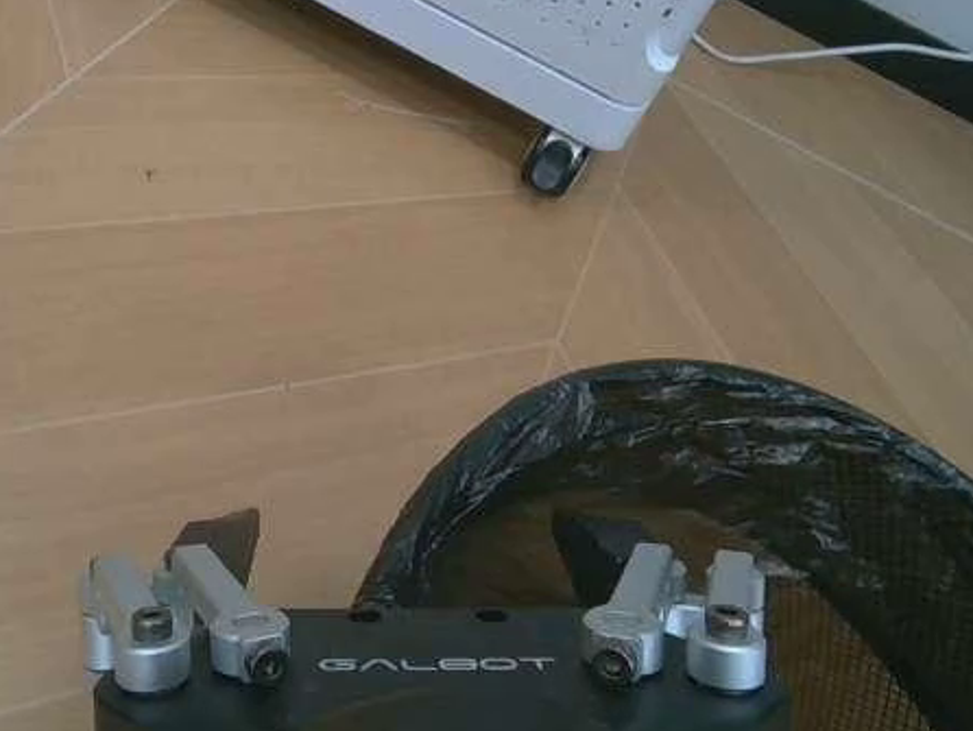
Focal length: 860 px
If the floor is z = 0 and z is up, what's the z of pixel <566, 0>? 0.150 m.
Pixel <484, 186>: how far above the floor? 0.000 m.
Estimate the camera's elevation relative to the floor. 0.436 m.
